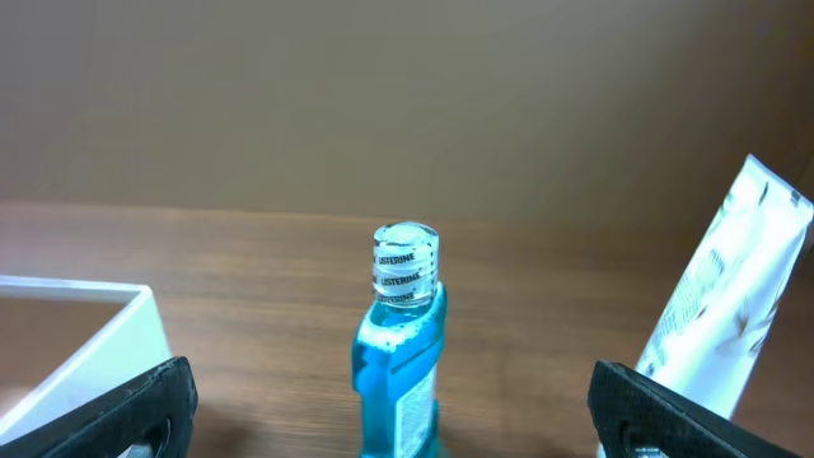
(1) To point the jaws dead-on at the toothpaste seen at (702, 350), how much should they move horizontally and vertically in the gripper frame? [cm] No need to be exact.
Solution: 13 to the right, then 5 down
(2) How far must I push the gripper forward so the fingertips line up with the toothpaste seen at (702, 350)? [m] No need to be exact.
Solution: 0.07
